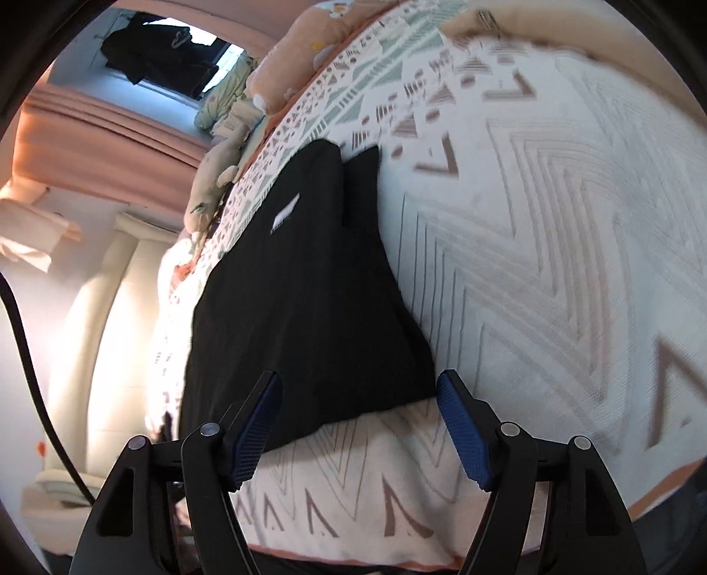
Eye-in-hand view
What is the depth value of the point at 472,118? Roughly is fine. 6 in
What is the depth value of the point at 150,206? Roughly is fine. 52 in
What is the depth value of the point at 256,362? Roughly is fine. 9 in
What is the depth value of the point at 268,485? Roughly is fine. 8 in
